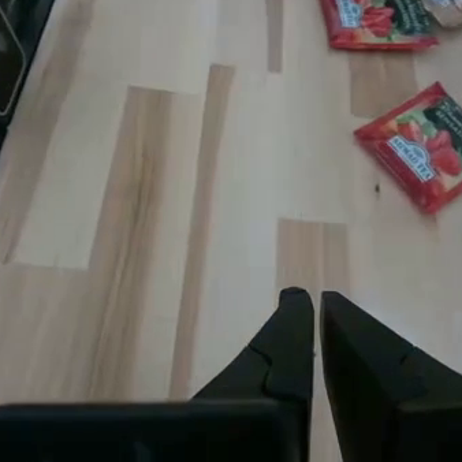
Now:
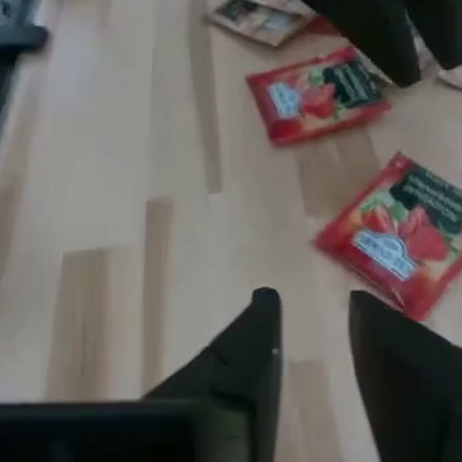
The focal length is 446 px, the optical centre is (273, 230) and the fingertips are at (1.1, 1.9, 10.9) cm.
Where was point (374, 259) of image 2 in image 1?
[403, 160]
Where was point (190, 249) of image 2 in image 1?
[247, 115]
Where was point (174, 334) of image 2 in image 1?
[224, 186]
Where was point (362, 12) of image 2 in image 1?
out of view
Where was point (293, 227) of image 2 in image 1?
[338, 120]
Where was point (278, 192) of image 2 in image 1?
[329, 87]
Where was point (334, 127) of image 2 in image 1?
[386, 47]
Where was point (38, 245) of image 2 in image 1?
[104, 72]
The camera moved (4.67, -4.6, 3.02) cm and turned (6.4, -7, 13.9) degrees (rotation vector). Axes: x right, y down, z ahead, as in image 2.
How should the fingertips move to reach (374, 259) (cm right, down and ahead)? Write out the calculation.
Match in image 1: (403, 160)
Lens distortion: small
With the camera's turn undone = (403, 160) rotated by (-6.4, 7, -13.9) degrees = (446, 172)
Shift in y = 172 − 259 = -87 px
Pixels from centre = 172 − 230 = -58 px
Depth = (focal length × move down − pixels from centre × move ahead) / shift = (446 × (-4.6) − (-58) × 3.02) / (-87) = (-2051.6 − (-175.16)) / (-87) = -1876.44 / (-87) = 21.6 cm
Right of the camera = (x − centre x) × depth / focal length = (374 − 273) × 21.6 / 446 = 4.9 cm
Down from the camera = (y − centre y) × depth / focal length = (259 − 230) × 21.6 / 446 = 1.4 cm
From the fingertips = (right, down, depth) − fingertips = (4.9, 1.4, 21.6) − (1.1, 1.9, 10.9) = (3.8, -0.5, 10.7) cm
Between the fingers? no
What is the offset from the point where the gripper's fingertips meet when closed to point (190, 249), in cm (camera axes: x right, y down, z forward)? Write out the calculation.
Match in image 1: (247, 115)
Lens distortion: small
With the camera's turn undone = (247, 115) rotated by (-6.4, 7, -13.9) degrees = (281, 170)
Shift in x = 281 − 190 = 91 px
Pixels from centre = 281 − 273 = 8 px
Depth = (focal length × move right − pixels from centre × move ahead) / shift = (446 × 4.67 − 8 × 3.02) / 91 = (2082.82 − 24.16) / 91 = 2058.66 / 91 = 22.6 cm
Right of the camera = (x − centre x) × depth / focal length = (190 − 273) × 22.6 / 446 = -4.2 cm
Down from the camera = (y − centre y) × depth / focal length = (249 − 230) × 22.6 / 446 = 1.0 cm
From the fingertips = (right, down, depth) − fingertips = (-4.2, 1.0, 22.6) − (1.1, 1.9, 10.9) = (-5.3, -0.9, 11.7) cm
Between the fingers? no
